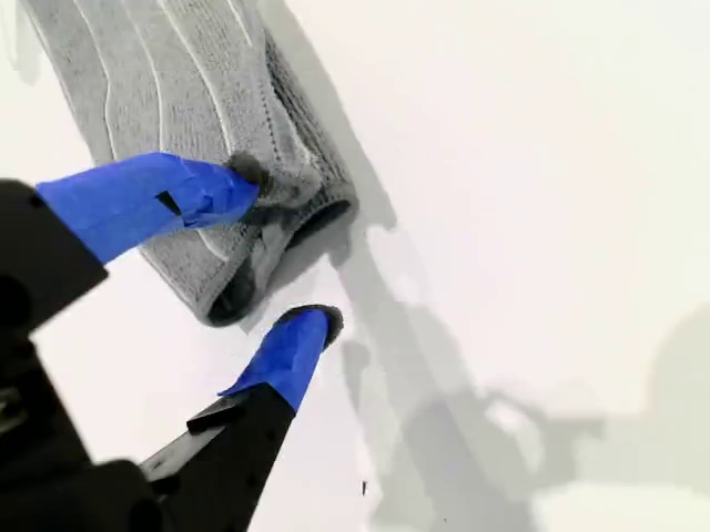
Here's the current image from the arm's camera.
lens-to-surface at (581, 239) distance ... 0.130 metres.
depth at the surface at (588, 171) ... 0.126 metres.
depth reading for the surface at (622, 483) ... 0.132 metres.
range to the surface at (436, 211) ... 0.152 metres.
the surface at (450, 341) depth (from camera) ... 0.156 metres.
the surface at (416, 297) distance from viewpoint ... 0.161 metres.
